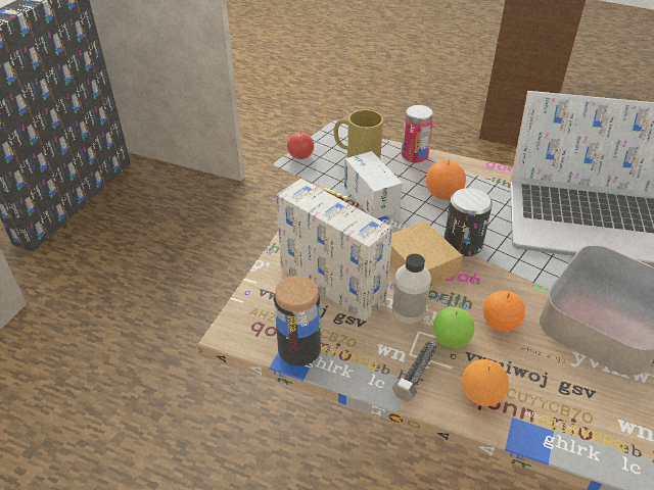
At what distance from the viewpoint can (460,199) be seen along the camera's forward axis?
1123mm

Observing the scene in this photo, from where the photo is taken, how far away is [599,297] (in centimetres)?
109.3

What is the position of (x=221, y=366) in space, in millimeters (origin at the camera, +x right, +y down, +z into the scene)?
(-313, 361, 1866)

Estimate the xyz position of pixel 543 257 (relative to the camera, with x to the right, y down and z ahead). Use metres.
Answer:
(0.401, 0.024, 1.171)

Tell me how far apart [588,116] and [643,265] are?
1.117 ft

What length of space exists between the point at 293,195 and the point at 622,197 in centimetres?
70.3

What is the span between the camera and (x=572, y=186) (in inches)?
51.53

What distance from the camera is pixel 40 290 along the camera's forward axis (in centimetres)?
209.7

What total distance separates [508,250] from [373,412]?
1.419ft

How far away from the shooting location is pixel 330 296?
1.089 meters

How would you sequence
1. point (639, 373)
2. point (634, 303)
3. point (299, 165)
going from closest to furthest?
point (639, 373)
point (634, 303)
point (299, 165)

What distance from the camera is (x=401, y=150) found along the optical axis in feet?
4.702

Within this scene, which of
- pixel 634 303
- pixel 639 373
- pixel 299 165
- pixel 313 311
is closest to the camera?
pixel 313 311

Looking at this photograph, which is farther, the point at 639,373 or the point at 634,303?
the point at 634,303

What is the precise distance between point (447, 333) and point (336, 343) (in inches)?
6.99

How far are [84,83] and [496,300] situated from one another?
1.810 meters

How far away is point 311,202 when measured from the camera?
40.26 inches

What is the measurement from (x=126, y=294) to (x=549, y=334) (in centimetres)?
147.1

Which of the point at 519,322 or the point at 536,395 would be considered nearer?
the point at 536,395

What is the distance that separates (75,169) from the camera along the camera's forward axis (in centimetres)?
232.4

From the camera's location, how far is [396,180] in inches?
48.41

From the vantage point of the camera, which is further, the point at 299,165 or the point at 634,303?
the point at 299,165

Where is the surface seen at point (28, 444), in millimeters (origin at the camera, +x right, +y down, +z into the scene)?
(-796, 532, 1679)
